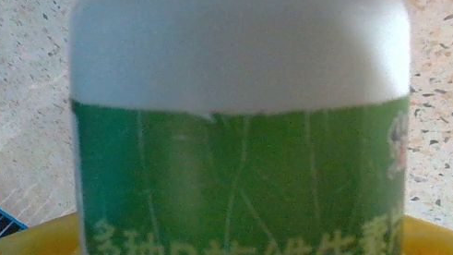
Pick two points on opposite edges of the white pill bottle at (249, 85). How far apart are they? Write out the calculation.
Real size ≈ 5.0 cm
Endpoints: (71, 85), (409, 85)
Size in pixels = 409 - 71 = 338 px
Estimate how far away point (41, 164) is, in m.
0.299
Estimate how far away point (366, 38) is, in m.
0.047
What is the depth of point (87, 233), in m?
0.051
